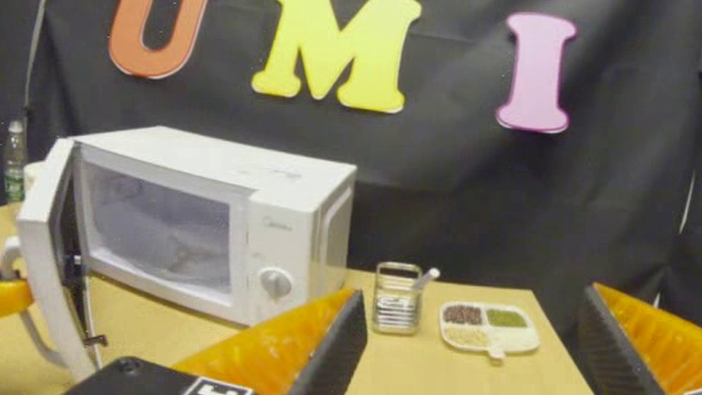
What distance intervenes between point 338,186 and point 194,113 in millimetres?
540

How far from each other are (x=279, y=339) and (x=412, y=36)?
88.0 cm

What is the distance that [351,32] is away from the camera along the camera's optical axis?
2.929 ft

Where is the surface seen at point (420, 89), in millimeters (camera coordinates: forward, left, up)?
(889, -145, 263)

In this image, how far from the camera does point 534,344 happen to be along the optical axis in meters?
0.593

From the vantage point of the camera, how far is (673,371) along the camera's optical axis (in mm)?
79

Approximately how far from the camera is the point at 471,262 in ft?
3.095

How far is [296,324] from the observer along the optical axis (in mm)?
136

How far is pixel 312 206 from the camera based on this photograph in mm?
514

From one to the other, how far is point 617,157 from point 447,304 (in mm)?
532

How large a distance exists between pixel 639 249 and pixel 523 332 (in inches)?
18.03

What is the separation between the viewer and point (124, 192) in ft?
2.357

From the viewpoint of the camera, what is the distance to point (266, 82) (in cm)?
94.9

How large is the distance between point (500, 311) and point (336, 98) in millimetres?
602

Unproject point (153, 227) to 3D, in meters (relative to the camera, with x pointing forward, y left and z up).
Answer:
(0.792, 0.396, -0.083)

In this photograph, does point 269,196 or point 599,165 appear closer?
point 269,196

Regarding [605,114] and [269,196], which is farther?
[605,114]

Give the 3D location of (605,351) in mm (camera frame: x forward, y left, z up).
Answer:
(108, -73, -58)

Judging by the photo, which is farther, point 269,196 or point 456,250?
point 456,250

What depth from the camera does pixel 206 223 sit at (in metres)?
0.771

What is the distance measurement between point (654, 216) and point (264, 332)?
38.97 inches
